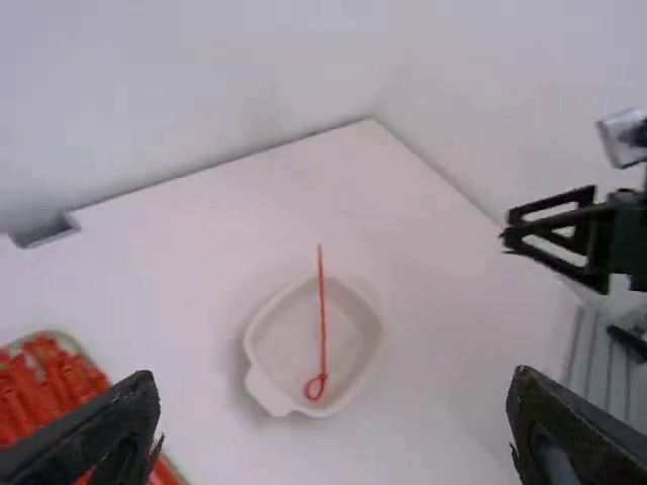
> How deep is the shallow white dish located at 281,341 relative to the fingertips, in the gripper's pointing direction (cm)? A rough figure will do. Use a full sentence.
Projected onto the approach axis, the distance from the fingertips to the shallow white dish located at 281,341 comes to 32 centimetres.
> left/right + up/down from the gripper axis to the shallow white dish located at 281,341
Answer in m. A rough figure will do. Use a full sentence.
The sideways and vertical offset from the gripper's axis to the shallow white dish located at 281,341 is 0.06 metres left and 0.25 metres down.
